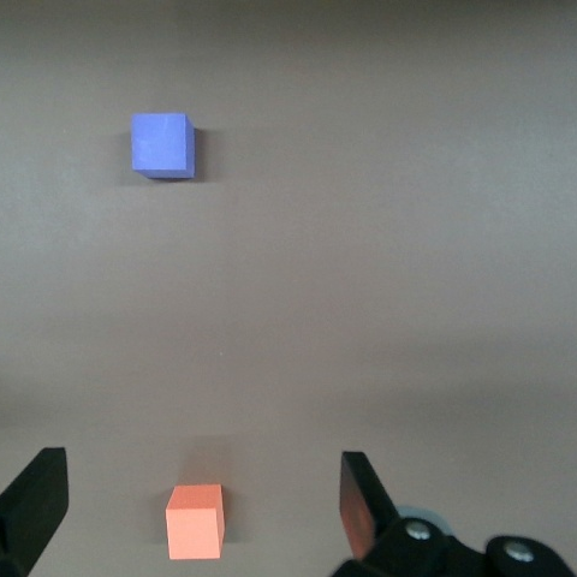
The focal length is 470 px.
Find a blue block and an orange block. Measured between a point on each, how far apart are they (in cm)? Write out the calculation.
Blue block: at (161, 135), depth: about 50.6 cm
Orange block: at (194, 510), depth: about 55.0 cm
Difference across the image: about 43.1 cm
Depth difference = 55.0 - 50.6 = 4.4 cm
Total distance = sqrt(difference across the image^2 + depth difference^2) = sqrt(43.1^2 + 4.4^2) = 43.3 cm
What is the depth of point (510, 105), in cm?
54.2
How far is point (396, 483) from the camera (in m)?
0.592
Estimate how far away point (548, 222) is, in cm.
55.2
